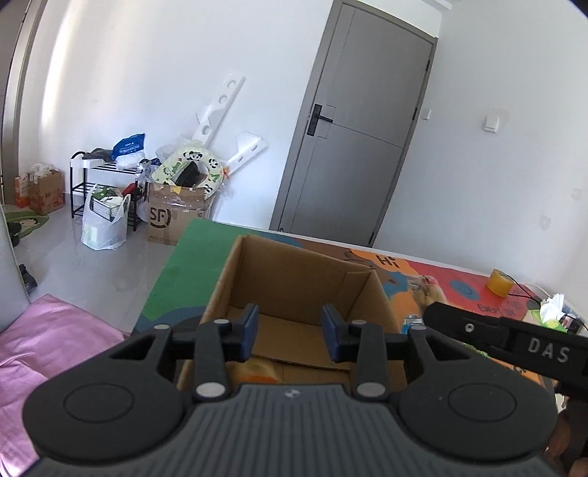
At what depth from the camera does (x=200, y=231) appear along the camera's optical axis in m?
0.489

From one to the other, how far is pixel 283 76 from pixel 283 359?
1.806 meters

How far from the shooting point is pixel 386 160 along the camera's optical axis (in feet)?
6.304

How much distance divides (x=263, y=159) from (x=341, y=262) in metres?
1.669

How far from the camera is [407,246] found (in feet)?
5.657

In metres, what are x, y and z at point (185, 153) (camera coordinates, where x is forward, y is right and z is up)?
(1.407, -0.598, 0.521)

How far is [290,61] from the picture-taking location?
1531 millimetres

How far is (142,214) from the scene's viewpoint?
5.618 feet

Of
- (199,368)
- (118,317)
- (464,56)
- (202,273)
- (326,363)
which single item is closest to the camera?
(199,368)

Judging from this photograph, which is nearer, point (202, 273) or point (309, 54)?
point (202, 273)

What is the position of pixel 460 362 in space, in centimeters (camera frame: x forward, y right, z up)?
(6.4, 4.9, -3.4)

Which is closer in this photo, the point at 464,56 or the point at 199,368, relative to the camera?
the point at 199,368

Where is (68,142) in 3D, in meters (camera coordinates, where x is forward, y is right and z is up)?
(1.535, -1.790, 0.830)

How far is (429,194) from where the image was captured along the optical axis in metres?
1.560

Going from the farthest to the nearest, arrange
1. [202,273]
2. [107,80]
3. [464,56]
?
[107,80] → [464,56] → [202,273]

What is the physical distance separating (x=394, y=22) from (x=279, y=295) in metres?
2.177

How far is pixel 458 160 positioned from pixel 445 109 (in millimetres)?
426

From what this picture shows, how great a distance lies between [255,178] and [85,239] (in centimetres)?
126.3

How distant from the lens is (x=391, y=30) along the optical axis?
1.444 m

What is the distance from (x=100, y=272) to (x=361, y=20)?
2.369 meters

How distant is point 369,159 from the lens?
1.910 metres

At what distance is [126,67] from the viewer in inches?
54.08
